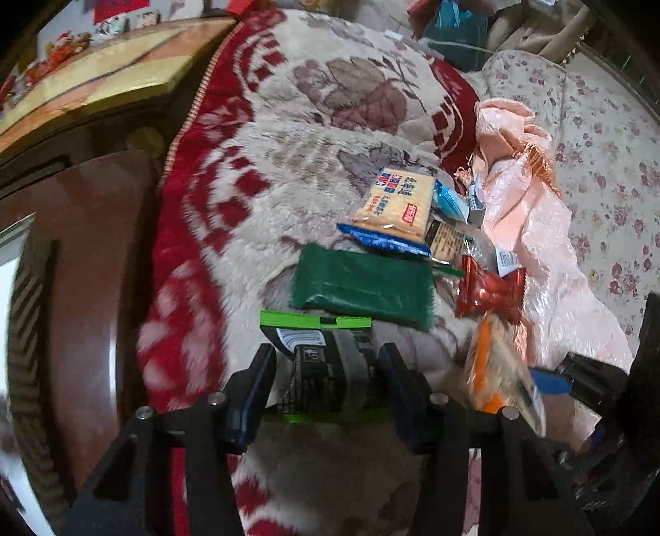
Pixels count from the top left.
> Point (296, 297) is how far from the camera? Reply in plain English.
Maybe 162 mm.
> How far back from the lens is the dark green pack at (363, 284)? Reply in plain English.
Around 164 mm.
> Given point (349, 123) and point (317, 360), return the one closer to the camera. Reply in plain English.
point (317, 360)
> How far away does the blue-ended cracker pack at (393, 205) sit from the point where this was shot? Reply in plain English.
About 190 mm from the camera.
> Need depth of the pink satin cloth at (532, 215) from the camera. Reply in plain English.
Its depth is about 259 mm.
> What's the distance to point (170, 439) from the camera position? Reply in plain English.
Around 61 mm.
